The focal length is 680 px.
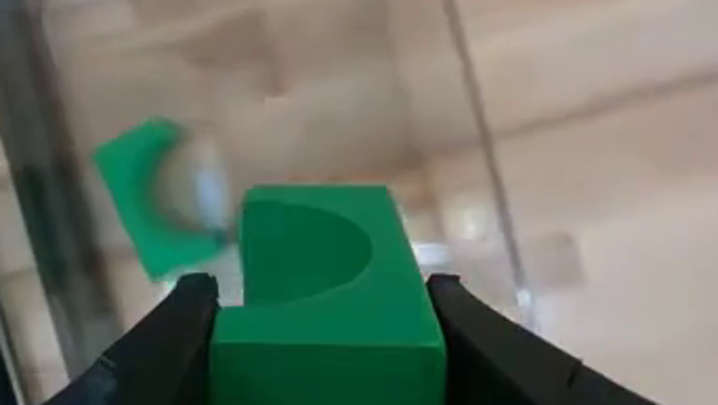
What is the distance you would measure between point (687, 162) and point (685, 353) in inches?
3.16

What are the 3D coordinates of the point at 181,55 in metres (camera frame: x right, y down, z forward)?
(-0.077, -0.064, 0.287)

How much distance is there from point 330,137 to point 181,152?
0.066m

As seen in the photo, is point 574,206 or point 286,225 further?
point 574,206

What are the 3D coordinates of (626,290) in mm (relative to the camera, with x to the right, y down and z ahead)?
(110, 37, 304)

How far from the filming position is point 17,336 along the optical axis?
296 mm

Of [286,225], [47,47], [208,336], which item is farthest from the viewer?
[47,47]

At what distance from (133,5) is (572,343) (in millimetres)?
238

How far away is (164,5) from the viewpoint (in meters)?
0.285

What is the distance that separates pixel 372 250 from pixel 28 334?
0.814 ft

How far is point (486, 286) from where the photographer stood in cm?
30.2

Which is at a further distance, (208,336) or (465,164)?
(465,164)

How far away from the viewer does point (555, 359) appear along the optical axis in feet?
0.262

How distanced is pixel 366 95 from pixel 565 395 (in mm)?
231

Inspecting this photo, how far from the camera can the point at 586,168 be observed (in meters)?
0.299

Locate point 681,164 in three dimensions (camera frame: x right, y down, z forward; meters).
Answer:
(0.130, -0.016, 0.300)

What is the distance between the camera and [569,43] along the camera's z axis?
11.55 inches

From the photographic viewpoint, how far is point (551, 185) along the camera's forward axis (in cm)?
29.9

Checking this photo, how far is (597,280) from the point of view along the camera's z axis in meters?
0.304

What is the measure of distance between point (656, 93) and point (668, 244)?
0.063m

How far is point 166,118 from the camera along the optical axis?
29.0 cm

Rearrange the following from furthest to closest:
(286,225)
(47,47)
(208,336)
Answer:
(47,47)
(286,225)
(208,336)
